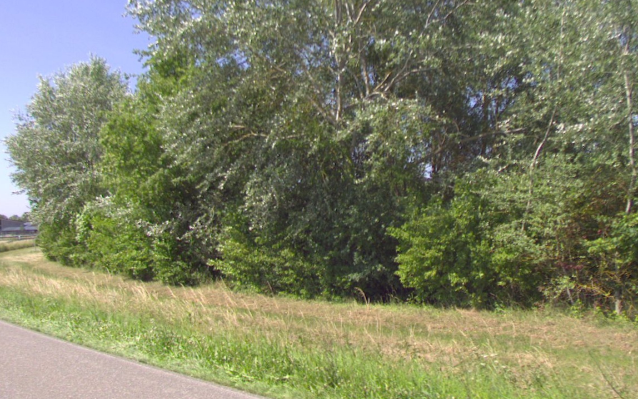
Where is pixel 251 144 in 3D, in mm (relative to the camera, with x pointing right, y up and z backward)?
(-2430, 1886, -19937)

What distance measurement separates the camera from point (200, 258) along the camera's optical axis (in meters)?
23.2

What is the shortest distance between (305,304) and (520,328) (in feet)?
23.0

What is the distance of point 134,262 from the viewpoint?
2626cm

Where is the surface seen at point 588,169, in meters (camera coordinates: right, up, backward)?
(5.87, 0.62, -12.20)

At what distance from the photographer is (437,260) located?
14504 millimetres

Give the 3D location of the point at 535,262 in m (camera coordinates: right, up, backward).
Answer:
(5.09, -1.44, -13.03)

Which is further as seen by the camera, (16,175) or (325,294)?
(16,175)

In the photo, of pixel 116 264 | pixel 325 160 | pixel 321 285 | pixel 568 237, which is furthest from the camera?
pixel 116 264

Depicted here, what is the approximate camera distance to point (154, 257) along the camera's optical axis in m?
23.8

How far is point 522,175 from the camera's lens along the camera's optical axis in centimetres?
1364

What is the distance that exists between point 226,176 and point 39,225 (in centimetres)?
2635

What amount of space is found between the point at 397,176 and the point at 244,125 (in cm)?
598

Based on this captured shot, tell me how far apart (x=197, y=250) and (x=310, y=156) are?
8.66m

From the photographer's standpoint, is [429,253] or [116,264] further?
[116,264]

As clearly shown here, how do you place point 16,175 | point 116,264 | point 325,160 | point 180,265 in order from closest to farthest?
point 325,160 → point 180,265 → point 116,264 → point 16,175

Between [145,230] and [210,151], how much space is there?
18.2ft

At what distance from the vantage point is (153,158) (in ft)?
75.9

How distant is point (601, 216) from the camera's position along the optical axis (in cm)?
1350

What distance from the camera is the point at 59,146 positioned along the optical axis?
35.3 m

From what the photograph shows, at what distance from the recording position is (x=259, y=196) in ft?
56.9

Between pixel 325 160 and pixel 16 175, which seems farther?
pixel 16 175

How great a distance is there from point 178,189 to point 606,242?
17428 millimetres
